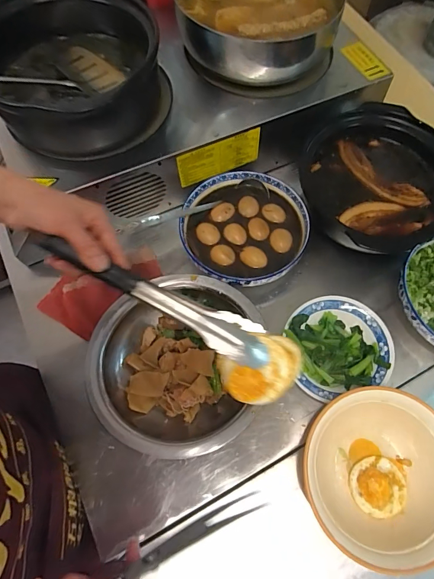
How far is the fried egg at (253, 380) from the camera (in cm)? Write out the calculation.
Edges: (218, 366), (301, 366)
Actual size ≈ 9.9 cm
Apparent size = 301 - 218 = 83 px
Focal length ≈ 350 px
Distance = focal length * actual size / apparent size = 350 * 9.9 / 83 = 41.7 cm
